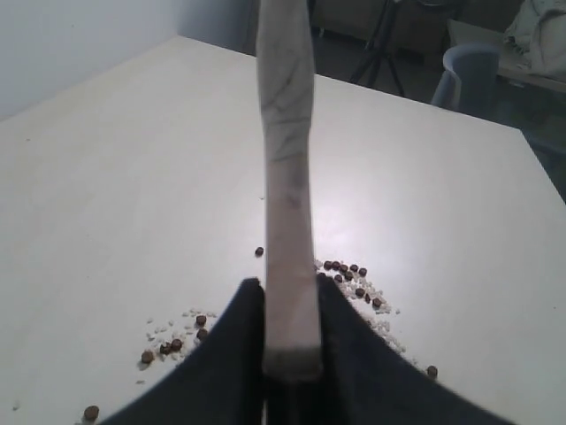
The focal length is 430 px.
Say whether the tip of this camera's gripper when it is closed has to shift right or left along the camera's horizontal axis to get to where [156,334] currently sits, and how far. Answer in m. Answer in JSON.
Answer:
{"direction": "left", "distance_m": 0.088}

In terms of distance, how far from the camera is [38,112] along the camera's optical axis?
0.509m

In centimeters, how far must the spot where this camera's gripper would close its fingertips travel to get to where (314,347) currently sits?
4.1

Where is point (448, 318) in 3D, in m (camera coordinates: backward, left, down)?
(-0.374, -0.143, 0.107)

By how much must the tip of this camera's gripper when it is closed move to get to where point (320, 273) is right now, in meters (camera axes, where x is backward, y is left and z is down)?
(-0.261, -0.033, 0.039)

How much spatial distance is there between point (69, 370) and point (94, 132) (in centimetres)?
30.4

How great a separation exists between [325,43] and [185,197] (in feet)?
11.122

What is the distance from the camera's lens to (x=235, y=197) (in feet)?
1.488

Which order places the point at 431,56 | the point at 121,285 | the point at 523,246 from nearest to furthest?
the point at 121,285, the point at 523,246, the point at 431,56

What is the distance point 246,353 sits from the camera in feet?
0.262

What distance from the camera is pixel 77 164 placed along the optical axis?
1.459 feet

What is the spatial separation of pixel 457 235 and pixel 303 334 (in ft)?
1.470

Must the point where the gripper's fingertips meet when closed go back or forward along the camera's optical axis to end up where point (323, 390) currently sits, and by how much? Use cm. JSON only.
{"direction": "back", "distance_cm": 3.7}

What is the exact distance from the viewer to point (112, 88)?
605 millimetres

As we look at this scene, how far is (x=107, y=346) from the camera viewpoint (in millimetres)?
287

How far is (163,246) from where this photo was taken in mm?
373

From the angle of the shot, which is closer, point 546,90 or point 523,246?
point 523,246

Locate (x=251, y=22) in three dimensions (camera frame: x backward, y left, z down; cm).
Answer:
(-128.7, 8.8, -50.0)

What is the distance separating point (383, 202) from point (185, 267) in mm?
254

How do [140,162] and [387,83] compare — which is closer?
[140,162]

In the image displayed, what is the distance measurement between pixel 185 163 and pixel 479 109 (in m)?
0.924

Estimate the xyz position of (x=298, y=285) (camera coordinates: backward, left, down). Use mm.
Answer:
(-86, -3, 18)

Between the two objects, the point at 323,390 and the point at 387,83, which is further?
the point at 387,83

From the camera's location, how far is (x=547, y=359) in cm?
36.0

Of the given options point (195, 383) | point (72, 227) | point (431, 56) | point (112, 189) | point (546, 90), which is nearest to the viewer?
point (195, 383)

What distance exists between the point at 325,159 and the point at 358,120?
16.7 cm

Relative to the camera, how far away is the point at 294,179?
99 mm
